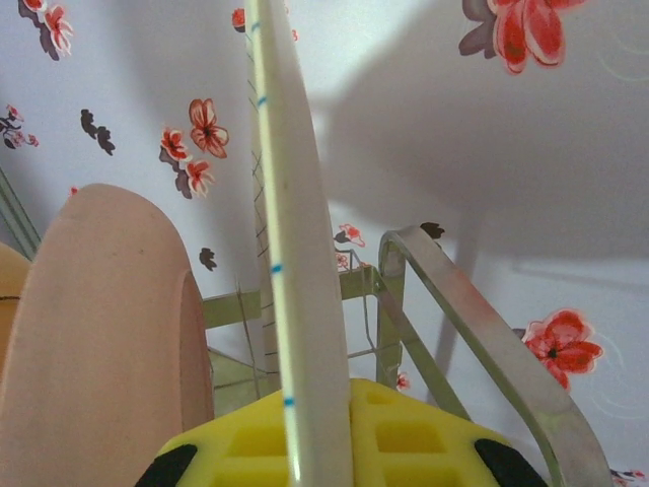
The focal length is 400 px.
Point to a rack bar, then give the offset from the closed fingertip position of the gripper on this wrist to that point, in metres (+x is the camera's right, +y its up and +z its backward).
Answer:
(466,325), offset (0.066, -0.003, -0.099)

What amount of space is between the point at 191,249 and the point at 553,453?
536mm

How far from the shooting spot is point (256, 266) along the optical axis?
1.799ft

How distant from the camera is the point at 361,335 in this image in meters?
0.519

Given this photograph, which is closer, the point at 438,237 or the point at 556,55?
the point at 556,55

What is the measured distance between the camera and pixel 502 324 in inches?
7.44

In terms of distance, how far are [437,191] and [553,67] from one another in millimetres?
133

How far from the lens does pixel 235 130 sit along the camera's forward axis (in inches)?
17.34

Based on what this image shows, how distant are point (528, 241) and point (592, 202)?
61mm

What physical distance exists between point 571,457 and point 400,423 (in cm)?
11.6

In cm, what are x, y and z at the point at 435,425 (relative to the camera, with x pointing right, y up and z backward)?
(1.9, -3.2, -6.8)

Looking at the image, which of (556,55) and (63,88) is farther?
(63,88)

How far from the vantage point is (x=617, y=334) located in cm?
36.5

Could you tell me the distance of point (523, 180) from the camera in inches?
13.06

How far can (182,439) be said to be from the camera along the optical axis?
0.214 feet

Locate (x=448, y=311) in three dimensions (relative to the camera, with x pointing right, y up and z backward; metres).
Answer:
(0.064, -0.036, -0.208)

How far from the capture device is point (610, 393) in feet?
1.315

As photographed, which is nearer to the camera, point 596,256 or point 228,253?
point 596,256
